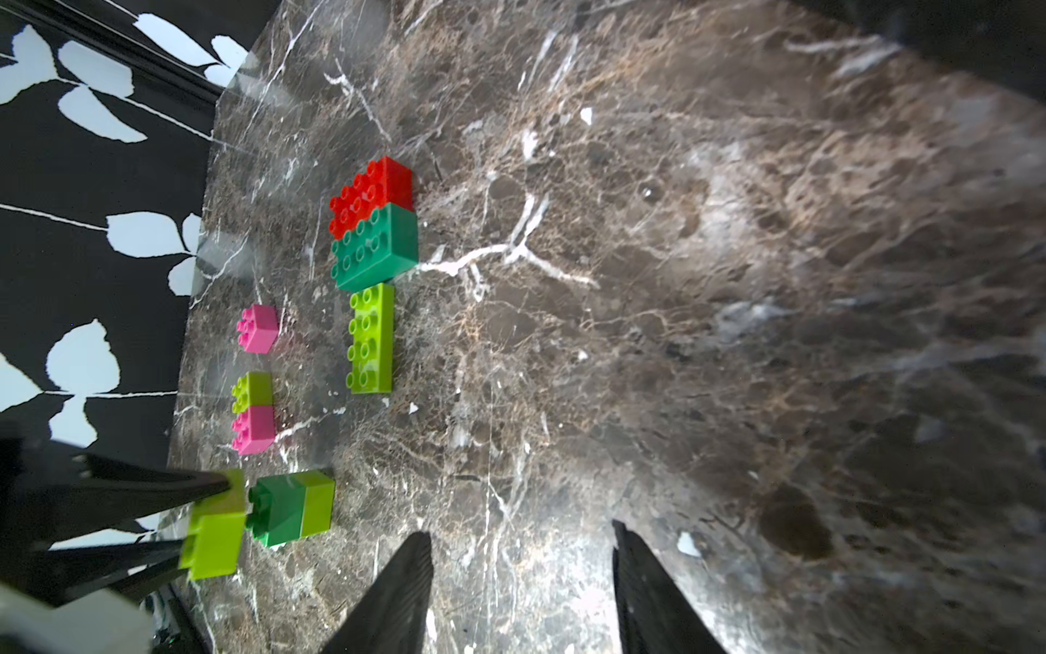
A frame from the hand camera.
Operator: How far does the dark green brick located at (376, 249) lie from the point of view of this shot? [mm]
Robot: 211 millimeters.
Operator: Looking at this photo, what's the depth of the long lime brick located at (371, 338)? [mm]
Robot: 228 millimeters.
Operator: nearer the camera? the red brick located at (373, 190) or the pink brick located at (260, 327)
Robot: The red brick.
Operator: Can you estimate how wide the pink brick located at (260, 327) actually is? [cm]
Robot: 4 centimeters.
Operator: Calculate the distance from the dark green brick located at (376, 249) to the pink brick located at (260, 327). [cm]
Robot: 21 centimeters.
